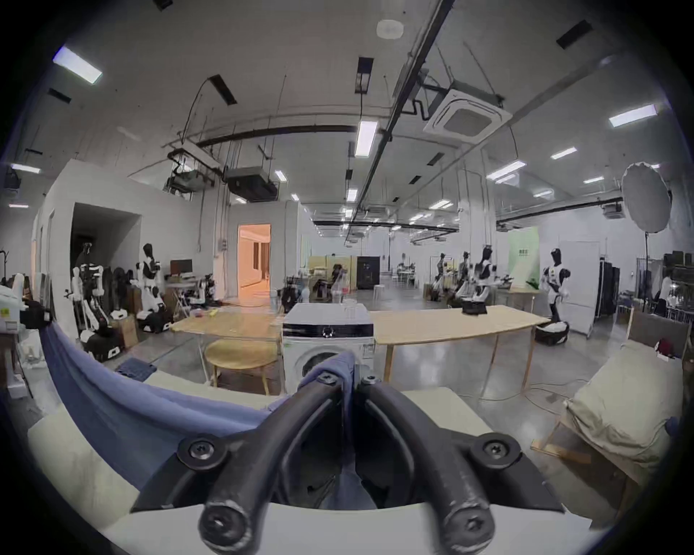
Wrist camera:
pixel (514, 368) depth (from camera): 1.8 metres
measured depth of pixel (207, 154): 3.0 metres
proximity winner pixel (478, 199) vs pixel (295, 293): pixel (295, 293)
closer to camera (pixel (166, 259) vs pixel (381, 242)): pixel (166, 259)
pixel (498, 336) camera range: 2.0 metres
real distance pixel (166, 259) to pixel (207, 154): 2.8 metres
